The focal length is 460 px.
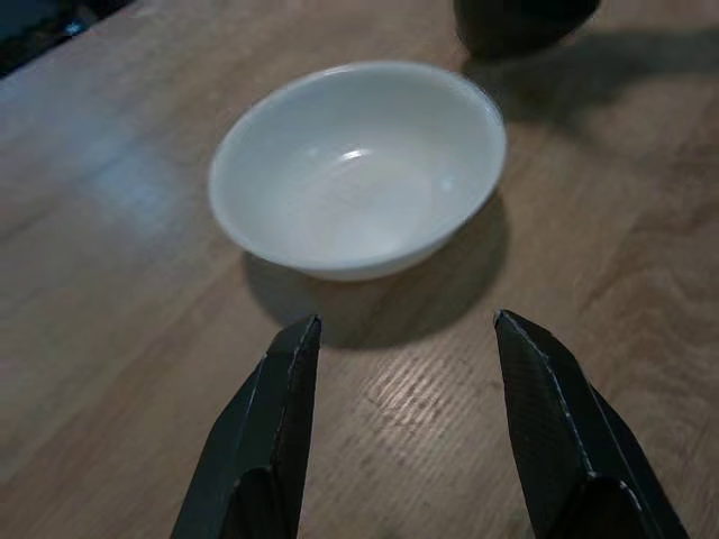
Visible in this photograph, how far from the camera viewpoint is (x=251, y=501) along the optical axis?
0.065m

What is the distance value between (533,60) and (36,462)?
36.7 centimetres

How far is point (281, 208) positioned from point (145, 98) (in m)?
0.209

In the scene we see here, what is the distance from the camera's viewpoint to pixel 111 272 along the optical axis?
27.4 centimetres

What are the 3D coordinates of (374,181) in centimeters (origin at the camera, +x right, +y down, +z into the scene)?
(0.7, -4.9, 26.1)

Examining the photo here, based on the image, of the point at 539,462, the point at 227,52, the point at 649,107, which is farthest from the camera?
the point at 227,52

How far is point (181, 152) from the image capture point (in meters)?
0.332

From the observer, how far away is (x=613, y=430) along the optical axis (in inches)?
2.79

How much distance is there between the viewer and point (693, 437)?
173mm

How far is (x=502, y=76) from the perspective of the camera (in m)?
0.309

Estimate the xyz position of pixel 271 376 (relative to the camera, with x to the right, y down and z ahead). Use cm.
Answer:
(-1.5, 1.8, 7.9)

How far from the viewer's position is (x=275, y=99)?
255mm

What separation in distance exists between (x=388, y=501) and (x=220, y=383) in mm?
98

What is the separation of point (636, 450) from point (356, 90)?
0.237 metres

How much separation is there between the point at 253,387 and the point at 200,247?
0.211 meters

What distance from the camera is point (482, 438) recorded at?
188 millimetres

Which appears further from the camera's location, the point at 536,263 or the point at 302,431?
the point at 536,263

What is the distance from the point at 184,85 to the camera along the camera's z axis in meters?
0.378

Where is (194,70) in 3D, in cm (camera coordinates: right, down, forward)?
(-14.0, -16.6, 38.8)

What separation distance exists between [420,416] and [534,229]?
116 mm

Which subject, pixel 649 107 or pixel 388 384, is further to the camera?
pixel 649 107

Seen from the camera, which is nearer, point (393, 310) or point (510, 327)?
point (510, 327)

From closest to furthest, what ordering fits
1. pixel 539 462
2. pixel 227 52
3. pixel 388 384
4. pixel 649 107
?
pixel 539 462 → pixel 388 384 → pixel 649 107 → pixel 227 52
